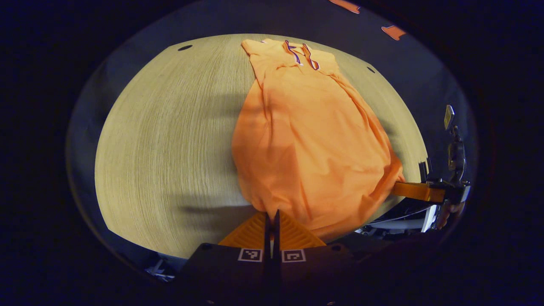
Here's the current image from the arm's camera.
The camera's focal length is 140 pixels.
<question>Give the depth of the pale wooden table near (170, 140) relative to the camera. [cm] Answer in a sentence.</question>
<answer>I'd estimate 15.4 cm.</answer>
<question>Which is nearer to the camera, would you say: point (255, 211) or the orange shirt near (306, 135)? Tell me briefly.</question>
<answer>point (255, 211)</answer>
<question>Work out how far the orange shirt near (306, 135) is from the pale wooden table near (170, 140). [cm] Tell me briefly.</question>
<answer>Roughly 19.8 cm in a straight line.</answer>
<question>From this vantage point, how far off is point (163, 139) (cm)? Answer in a sentence.</question>
<answer>The camera is 15.1 cm from point (163, 139).</answer>
<question>please estimate depth for point (303, 234)
[cm] Tell me briefly.</question>
<answer>9.2 cm, roughly.</answer>
